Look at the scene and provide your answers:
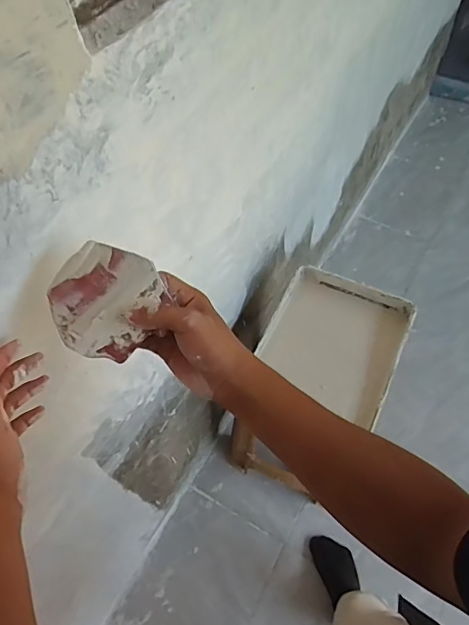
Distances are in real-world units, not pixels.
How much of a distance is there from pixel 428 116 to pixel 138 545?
197.8 centimetres

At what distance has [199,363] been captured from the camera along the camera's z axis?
39.2 cm

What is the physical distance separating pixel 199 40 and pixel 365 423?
2.328 ft

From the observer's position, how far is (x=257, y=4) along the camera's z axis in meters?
0.57

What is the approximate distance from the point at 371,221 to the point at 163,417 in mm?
1195

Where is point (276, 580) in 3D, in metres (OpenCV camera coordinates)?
(0.106, 0.679, 1.188)

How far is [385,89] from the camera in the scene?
4.521ft

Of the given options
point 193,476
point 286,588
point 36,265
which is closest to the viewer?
point 36,265

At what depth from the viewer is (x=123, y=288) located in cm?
41.2

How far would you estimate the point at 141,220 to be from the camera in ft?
1.85

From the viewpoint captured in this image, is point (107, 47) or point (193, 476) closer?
point (107, 47)

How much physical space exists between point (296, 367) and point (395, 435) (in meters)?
0.57

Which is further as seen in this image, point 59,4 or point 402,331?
point 402,331

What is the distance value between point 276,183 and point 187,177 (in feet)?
1.10

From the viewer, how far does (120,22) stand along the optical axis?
1.367 feet

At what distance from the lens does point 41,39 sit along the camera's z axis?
34.3cm

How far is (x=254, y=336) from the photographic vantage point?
1250 millimetres

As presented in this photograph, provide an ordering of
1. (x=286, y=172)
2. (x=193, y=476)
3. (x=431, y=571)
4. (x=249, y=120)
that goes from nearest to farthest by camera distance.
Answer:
(x=431, y=571)
(x=249, y=120)
(x=286, y=172)
(x=193, y=476)

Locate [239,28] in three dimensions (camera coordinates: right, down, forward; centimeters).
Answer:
(0.6, -34.1, 56.3)

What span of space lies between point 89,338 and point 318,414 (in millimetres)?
212

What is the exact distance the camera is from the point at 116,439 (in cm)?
78.3

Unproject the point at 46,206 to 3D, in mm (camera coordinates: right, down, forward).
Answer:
(-167, -94, 416)

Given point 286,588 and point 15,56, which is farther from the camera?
point 286,588
